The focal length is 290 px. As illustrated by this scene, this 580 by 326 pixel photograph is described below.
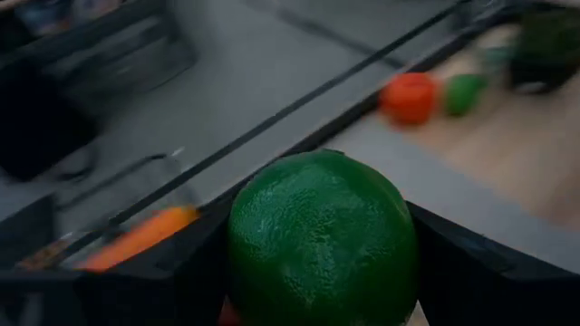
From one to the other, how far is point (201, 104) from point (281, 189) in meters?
2.14

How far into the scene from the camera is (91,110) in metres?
2.34

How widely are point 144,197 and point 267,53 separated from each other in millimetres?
1433

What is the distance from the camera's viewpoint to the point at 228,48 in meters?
2.54

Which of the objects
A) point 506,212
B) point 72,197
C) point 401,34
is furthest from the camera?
point 401,34

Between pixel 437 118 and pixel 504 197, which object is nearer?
pixel 504 197

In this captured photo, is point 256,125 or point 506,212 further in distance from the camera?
point 256,125

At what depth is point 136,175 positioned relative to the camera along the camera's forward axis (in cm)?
174.7

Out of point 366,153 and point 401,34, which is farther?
point 401,34

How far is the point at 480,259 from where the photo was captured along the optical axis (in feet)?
0.21

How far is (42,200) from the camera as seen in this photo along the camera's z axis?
1782mm

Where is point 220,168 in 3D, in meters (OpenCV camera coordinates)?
(-0.395, 0.018, 1.629)

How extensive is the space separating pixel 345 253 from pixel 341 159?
3.0cm

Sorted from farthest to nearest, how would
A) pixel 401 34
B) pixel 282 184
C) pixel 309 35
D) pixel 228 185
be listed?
1. pixel 309 35
2. pixel 401 34
3. pixel 228 185
4. pixel 282 184

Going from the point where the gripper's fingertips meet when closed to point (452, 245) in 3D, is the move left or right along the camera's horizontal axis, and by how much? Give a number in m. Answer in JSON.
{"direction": "right", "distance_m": 0.029}

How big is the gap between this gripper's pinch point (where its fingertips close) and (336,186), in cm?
3.2

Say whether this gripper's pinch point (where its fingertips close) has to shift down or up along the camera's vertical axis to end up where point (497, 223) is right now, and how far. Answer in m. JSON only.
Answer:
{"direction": "down", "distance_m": 0.045}

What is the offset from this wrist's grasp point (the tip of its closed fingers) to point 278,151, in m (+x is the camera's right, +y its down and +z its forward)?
(-0.030, -0.040, 0.336)

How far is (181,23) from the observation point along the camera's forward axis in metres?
2.82

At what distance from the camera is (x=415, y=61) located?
1.669 feet

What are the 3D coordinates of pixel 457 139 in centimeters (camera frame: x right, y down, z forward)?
(22.9, -3.6, 40.4)

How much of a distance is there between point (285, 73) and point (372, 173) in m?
2.12

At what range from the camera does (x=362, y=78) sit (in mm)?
1876

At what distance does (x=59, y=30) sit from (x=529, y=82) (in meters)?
2.88

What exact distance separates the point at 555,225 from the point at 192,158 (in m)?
1.67

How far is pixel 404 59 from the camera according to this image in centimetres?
190.6

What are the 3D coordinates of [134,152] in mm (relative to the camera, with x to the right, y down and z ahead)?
(-1018, -85, 1889)
